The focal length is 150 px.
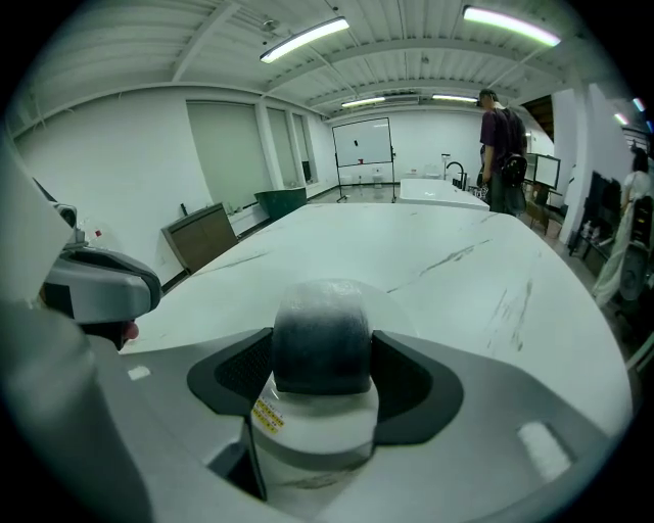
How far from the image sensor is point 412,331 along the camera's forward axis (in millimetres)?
125

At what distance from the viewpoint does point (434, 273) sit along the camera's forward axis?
0.589 feet

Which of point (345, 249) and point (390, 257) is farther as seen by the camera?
point (345, 249)

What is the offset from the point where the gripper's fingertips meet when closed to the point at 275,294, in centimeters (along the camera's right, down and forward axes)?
(-5.7, -0.4, 8.8)

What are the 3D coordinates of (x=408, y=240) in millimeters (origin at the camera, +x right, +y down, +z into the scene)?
(150, -30, 257)

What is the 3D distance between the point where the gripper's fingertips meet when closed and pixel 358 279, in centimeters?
10.6

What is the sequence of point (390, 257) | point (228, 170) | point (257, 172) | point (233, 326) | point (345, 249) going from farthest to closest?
point (257, 172) > point (228, 170) > point (345, 249) > point (390, 257) > point (233, 326)

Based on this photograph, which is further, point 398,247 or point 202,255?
point 202,255

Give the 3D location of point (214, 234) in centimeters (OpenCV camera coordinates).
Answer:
(-148.9, -30.6, 181.5)

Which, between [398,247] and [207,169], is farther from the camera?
[207,169]

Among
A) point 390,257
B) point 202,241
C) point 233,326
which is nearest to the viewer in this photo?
point 233,326

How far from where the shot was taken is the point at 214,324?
0.161 meters

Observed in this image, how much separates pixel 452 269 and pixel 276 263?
27.1 centimetres

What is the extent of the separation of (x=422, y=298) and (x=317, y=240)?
0.699ft

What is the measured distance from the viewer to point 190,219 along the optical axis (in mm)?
1499

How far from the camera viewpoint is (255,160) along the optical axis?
2.864 m

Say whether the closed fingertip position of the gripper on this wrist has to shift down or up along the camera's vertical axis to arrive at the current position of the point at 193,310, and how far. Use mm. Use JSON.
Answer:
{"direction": "down", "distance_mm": 27}

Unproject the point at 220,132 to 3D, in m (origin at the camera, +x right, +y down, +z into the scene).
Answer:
(-1.889, -2.264, 2.014)

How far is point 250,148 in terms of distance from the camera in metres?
2.672

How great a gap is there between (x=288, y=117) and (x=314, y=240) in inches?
185.67

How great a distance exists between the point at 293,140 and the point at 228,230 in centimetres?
317.2

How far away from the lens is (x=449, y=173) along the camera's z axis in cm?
353.5

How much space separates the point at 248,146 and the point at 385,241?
3.680 metres

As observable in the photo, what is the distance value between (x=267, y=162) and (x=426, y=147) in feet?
14.912

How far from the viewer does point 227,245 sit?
2019 millimetres

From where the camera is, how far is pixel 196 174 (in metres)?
1.753

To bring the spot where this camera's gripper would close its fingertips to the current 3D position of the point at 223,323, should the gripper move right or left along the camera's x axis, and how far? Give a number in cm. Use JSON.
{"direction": "left", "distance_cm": 11.8}
